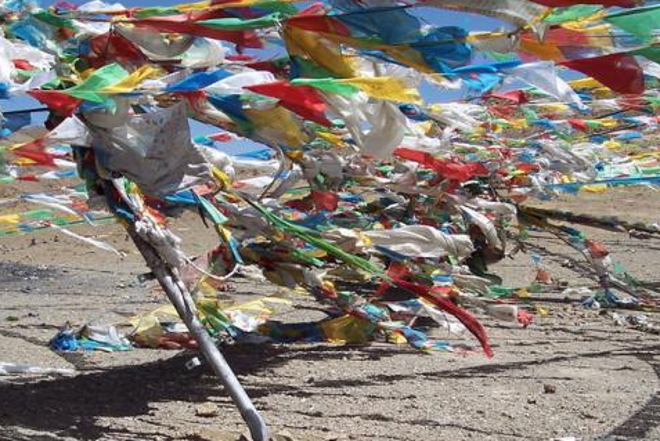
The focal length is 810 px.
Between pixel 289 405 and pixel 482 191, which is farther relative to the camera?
pixel 482 191

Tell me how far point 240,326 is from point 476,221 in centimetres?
217

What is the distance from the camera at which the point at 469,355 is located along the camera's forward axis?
584 centimetres

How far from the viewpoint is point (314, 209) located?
238 inches

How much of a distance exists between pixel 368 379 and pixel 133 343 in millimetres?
1788

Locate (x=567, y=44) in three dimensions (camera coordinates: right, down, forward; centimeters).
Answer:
(80, -59, 271)

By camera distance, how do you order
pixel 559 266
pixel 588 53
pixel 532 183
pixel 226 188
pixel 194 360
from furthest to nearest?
1. pixel 559 266
2. pixel 532 183
3. pixel 194 360
4. pixel 226 188
5. pixel 588 53

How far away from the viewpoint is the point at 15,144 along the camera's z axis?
140 inches

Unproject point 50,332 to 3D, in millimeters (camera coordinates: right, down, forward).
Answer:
(-2304, 924, 6647)

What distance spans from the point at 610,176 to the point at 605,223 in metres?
0.86

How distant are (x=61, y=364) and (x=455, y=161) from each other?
3.41 metres

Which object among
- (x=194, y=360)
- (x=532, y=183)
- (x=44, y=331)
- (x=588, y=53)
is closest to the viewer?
(x=588, y=53)

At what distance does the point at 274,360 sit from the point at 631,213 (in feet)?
49.4

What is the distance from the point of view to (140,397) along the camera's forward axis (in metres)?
4.47

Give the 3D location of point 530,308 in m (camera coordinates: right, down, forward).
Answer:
(2.02, 0.89, 8.15)

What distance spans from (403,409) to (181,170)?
6.07ft

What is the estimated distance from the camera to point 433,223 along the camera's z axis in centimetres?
727

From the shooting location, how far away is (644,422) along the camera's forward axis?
13.7ft

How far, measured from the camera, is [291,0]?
2846 millimetres

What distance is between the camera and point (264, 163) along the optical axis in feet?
17.2

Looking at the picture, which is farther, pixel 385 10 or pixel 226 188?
pixel 226 188

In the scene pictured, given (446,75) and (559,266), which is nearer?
(446,75)

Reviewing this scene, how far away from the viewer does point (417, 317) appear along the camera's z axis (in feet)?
21.2
